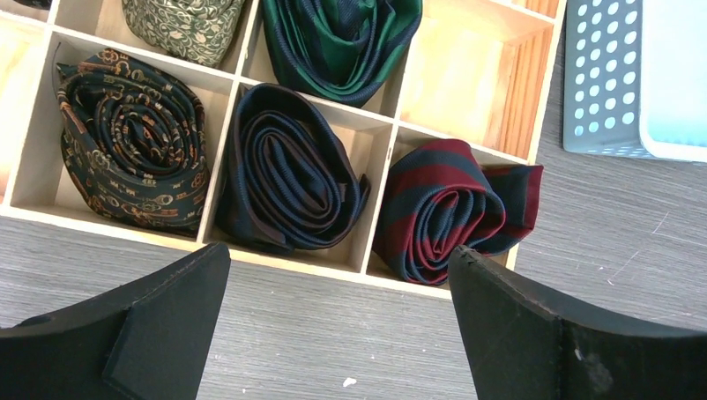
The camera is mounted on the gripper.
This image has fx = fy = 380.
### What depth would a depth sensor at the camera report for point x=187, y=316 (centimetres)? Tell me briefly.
Approximately 11.0 cm.

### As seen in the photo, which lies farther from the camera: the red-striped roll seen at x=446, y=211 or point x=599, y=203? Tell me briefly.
Point x=599, y=203 is further away.

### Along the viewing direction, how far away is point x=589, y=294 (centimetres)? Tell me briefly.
Around 35.7 cm.

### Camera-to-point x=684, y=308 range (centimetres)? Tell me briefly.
38.4 cm, roughly.

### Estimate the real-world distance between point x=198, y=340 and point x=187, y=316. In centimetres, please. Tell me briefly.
Around 1.3 cm, point to point.

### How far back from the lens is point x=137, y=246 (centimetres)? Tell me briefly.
Maybe 26.8 cm.

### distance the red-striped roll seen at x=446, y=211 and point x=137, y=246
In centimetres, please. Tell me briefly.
Just about 21.8 cm.

